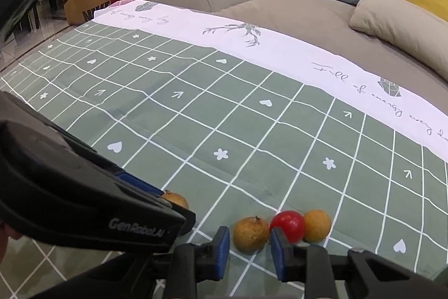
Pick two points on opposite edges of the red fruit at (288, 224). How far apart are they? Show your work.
Actual size ≈ 2.5 cm
Edges: (275, 216), (304, 233)
Size in the image = √((304 - 275)² + (233 - 216)²) = 34 px
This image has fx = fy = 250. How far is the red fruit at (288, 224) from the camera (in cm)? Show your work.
Depth = focal length × actual size / size in the image = 250 × 2.5 / 34 = 18.4 cm
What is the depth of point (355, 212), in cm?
21.6
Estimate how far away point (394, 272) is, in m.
0.069
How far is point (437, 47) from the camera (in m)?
0.412
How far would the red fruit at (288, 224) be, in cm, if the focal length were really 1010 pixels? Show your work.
Depth = focal length × actual size / size in the image = 1010 × 2.5 / 34 = 74.3 cm
